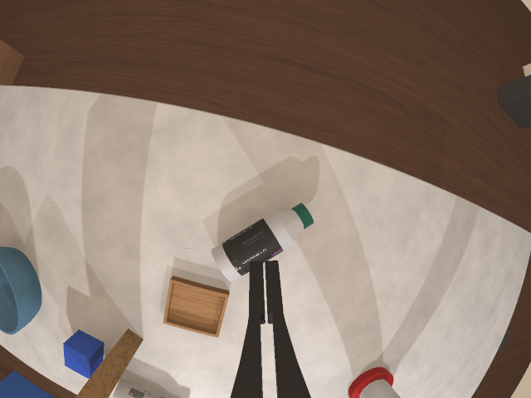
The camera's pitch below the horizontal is 83°.
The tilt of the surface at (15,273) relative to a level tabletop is 88°.
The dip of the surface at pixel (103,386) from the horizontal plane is 90°.
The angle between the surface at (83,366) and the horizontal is 0°.
